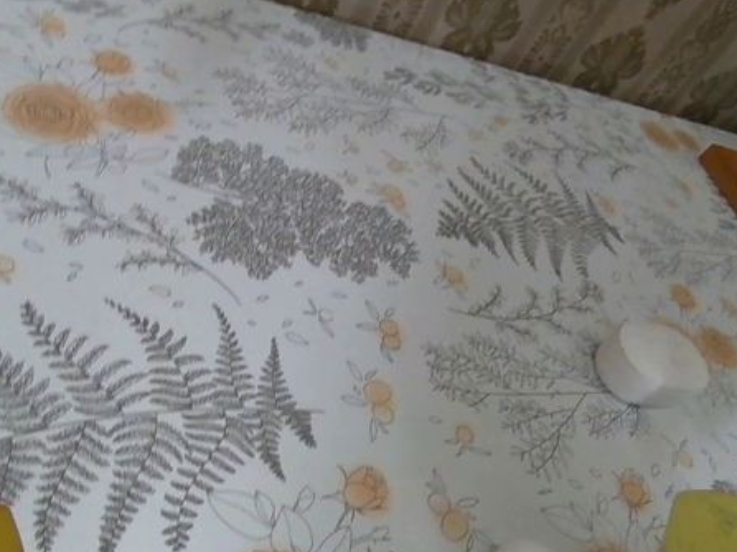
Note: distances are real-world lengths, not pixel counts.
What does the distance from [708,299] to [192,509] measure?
0.376 m

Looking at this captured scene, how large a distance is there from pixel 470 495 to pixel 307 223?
14.9 centimetres

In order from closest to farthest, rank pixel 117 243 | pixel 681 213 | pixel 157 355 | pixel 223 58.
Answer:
pixel 157 355
pixel 117 243
pixel 223 58
pixel 681 213

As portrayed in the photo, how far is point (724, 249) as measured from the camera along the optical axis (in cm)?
50.2

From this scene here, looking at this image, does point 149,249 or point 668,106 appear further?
point 668,106

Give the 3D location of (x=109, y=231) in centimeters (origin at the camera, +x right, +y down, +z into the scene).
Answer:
(-11.0, -1.9, 26.6)

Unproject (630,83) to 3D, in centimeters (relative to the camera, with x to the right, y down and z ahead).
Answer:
(24.1, -17.7, 61.1)

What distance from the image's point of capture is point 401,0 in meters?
0.488

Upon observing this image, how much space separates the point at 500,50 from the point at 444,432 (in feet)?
1.237

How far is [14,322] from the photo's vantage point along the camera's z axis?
0.733 feet

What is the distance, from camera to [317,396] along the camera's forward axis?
26.1 centimetres

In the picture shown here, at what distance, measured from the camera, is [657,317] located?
40.4 cm

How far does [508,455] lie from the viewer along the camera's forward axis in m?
0.285

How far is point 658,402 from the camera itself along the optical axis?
0.335 m

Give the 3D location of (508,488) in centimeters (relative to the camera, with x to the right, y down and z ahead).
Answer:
(5.9, 9.0, 27.3)

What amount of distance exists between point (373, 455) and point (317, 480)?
28mm

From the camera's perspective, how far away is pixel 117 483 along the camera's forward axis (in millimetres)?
205

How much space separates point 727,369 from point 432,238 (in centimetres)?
20.5

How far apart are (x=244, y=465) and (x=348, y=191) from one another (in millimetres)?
172

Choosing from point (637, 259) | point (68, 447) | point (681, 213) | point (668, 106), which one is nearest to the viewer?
point (68, 447)

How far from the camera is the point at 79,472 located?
7.95 inches

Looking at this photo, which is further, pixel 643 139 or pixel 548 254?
pixel 643 139

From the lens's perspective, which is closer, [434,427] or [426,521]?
[426,521]
